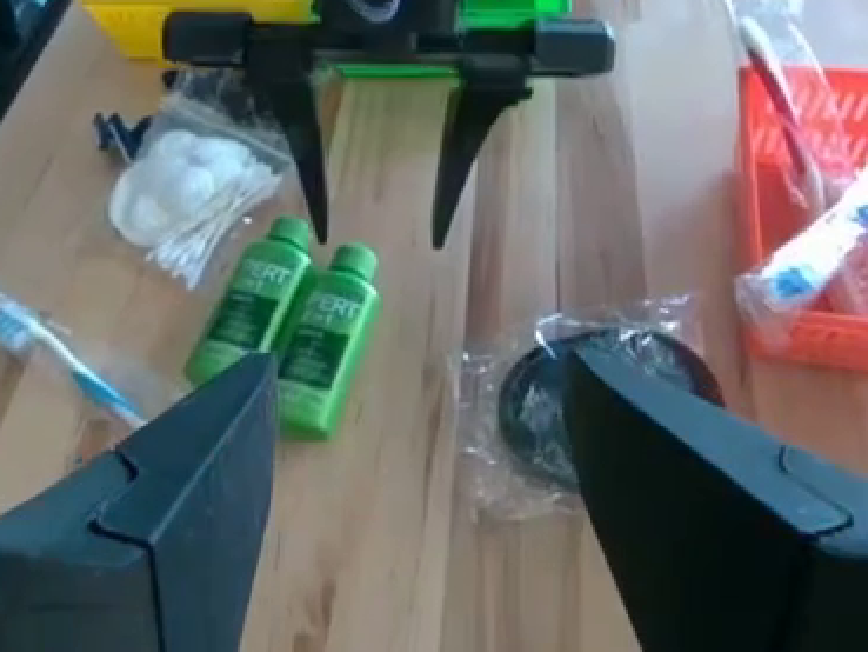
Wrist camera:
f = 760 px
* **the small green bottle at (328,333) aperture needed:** 0.036 metres
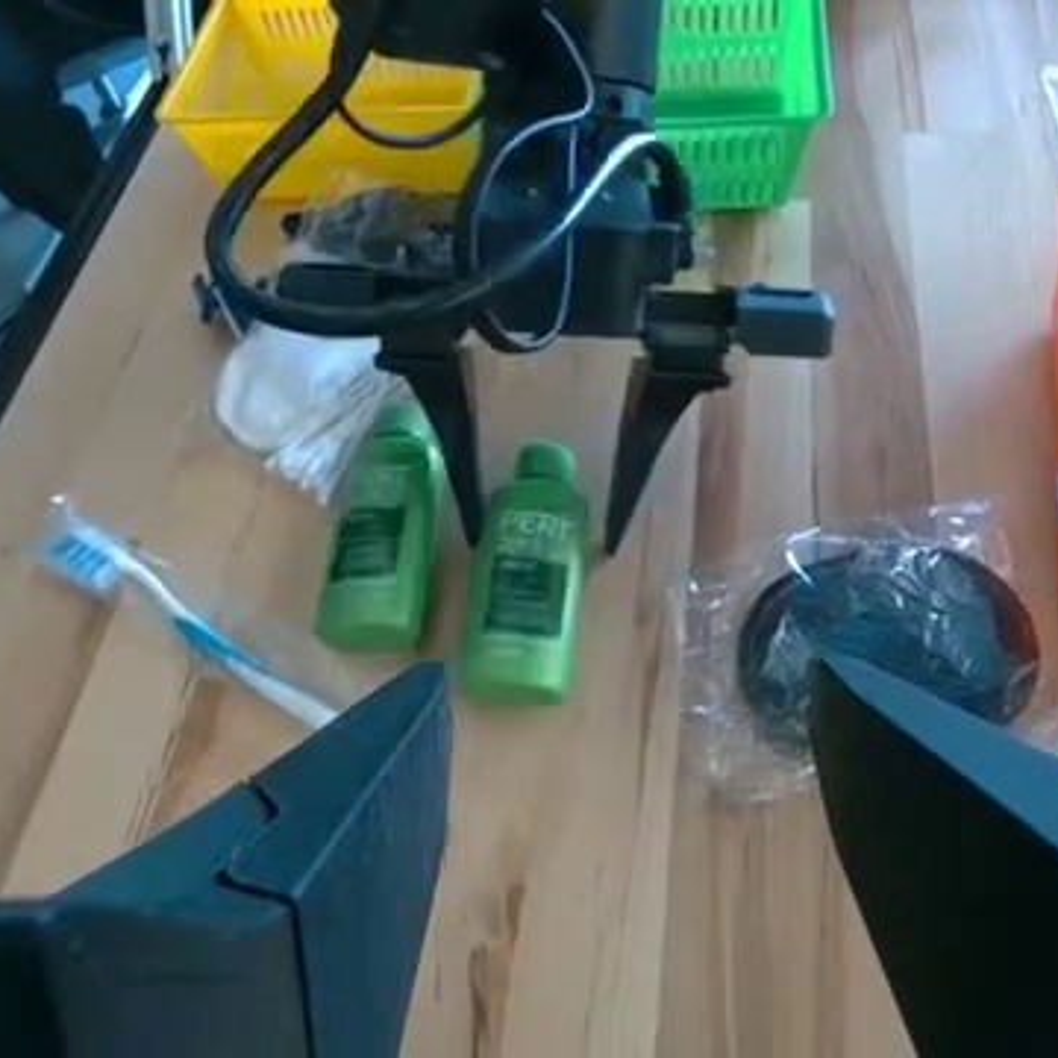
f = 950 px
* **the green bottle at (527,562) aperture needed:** 0.038 metres
